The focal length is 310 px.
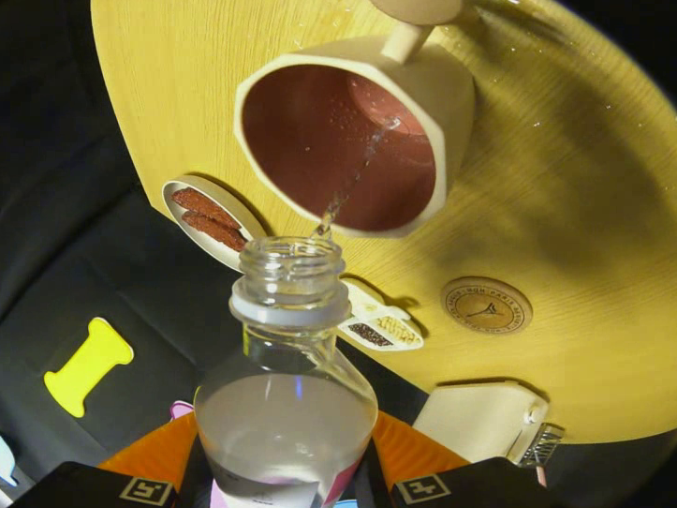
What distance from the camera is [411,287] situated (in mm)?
326

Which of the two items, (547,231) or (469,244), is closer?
(547,231)

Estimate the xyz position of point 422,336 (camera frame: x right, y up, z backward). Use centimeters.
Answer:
(11.9, -12.6, -39.9)

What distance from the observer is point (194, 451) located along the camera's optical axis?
78 millimetres

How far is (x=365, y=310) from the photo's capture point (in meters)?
0.402

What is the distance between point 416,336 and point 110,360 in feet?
2.264

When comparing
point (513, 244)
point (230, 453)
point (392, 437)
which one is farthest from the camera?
point (513, 244)

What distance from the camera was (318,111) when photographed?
0.451 ft

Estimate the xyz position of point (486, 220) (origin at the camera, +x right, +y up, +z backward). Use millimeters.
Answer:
(108, 30, -204)

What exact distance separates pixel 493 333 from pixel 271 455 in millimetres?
302

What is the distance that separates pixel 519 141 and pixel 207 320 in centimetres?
69.2

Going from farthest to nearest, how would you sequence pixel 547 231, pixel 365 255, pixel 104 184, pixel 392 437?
pixel 104 184 → pixel 365 255 → pixel 547 231 → pixel 392 437

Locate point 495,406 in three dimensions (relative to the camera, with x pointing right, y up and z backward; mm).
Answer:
(215, -212, -313)

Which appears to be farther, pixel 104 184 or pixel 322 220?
pixel 104 184

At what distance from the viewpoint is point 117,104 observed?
0.953ft

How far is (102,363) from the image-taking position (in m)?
0.538

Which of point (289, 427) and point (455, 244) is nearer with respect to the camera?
point (289, 427)

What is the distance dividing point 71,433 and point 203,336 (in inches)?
20.26

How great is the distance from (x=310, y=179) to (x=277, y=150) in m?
0.021

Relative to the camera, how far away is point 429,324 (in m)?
0.365

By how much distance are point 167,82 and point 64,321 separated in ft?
2.523

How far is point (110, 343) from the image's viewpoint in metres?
0.567

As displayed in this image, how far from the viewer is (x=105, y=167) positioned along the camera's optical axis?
26.96 inches
